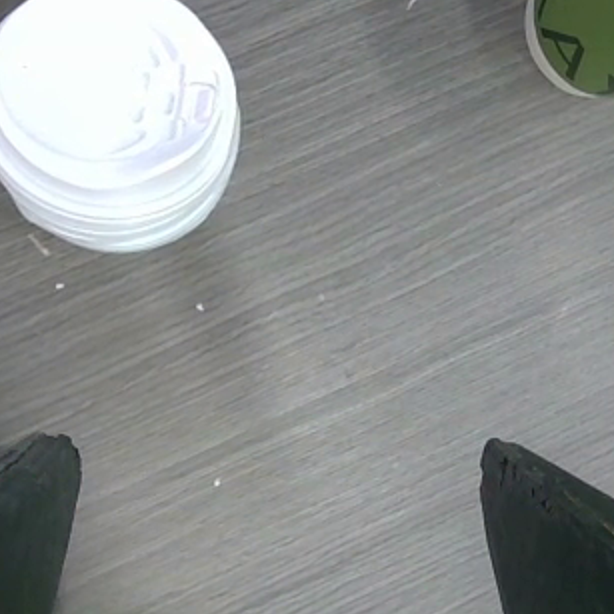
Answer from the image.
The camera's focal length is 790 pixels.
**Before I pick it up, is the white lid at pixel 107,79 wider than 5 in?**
nope

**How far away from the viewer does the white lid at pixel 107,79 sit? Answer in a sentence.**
Seen from the camera, the white lid at pixel 107,79 lies at a depth of 10.4 in.

